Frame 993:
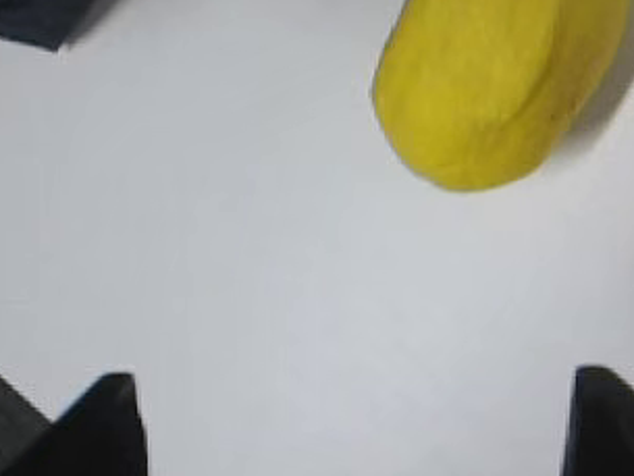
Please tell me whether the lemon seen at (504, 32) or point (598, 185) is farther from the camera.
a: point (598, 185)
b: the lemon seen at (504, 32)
a
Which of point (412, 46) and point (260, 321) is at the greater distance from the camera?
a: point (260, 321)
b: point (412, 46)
a
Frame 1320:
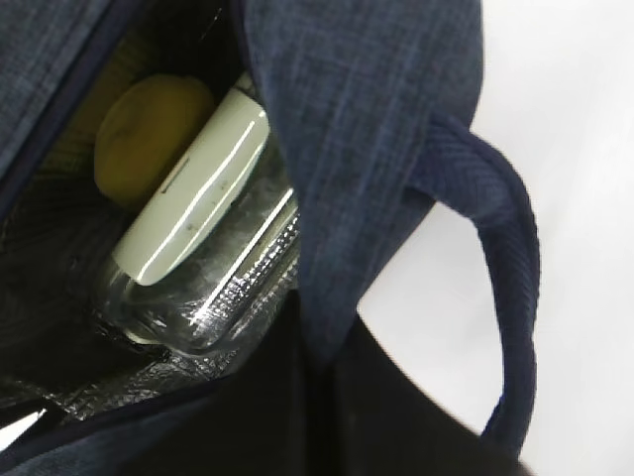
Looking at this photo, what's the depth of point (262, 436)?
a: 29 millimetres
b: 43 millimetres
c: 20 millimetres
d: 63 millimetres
d
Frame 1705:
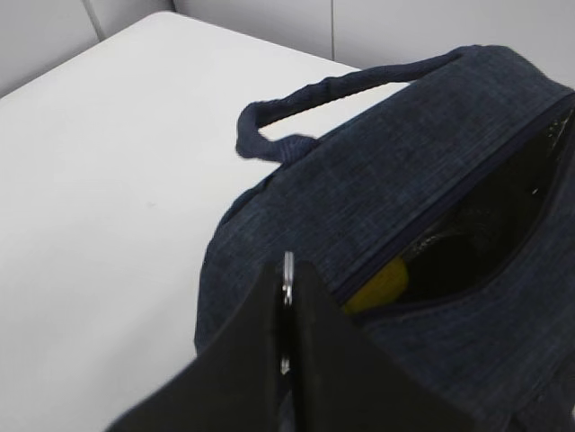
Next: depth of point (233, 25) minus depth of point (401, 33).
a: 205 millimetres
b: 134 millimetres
a
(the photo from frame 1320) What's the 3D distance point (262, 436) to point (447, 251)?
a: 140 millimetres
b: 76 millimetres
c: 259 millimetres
c
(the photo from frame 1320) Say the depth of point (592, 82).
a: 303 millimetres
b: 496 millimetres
a
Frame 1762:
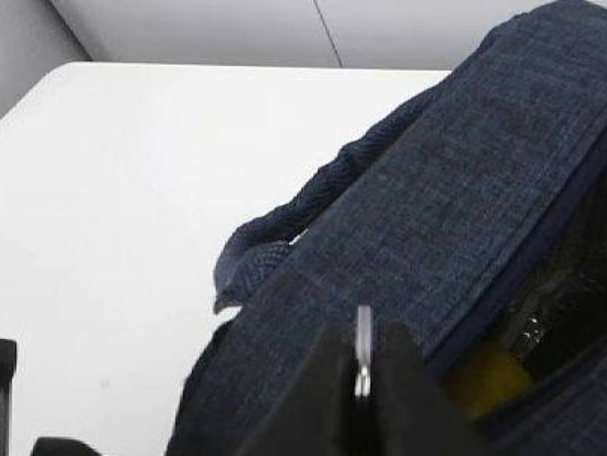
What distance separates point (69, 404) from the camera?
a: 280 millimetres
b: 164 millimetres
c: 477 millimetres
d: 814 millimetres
c
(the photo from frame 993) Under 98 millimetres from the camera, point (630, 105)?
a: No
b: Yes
a
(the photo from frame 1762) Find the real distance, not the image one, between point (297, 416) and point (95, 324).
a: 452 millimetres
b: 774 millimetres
a
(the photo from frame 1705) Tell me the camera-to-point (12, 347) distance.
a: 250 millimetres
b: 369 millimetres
b
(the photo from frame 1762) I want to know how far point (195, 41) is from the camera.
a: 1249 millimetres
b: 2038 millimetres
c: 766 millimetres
c
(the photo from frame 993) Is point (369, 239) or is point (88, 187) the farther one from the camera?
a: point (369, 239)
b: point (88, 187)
b
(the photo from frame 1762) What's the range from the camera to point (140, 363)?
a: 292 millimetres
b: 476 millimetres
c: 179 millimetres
b
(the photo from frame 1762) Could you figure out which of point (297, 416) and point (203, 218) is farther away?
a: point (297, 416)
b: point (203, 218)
b
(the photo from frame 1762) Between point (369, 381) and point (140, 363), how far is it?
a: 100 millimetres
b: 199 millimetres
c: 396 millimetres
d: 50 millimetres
c
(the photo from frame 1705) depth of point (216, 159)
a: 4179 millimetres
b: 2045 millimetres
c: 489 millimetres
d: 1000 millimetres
c
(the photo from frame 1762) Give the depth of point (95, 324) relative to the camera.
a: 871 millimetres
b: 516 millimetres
b
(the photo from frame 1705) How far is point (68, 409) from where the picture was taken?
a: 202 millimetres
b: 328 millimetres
b
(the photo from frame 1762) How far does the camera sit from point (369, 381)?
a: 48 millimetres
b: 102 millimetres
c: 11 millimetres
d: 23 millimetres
b
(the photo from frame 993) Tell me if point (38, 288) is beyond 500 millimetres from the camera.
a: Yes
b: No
b
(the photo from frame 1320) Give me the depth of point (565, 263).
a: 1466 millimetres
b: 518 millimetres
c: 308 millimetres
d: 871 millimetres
c
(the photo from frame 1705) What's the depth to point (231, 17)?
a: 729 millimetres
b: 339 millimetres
a
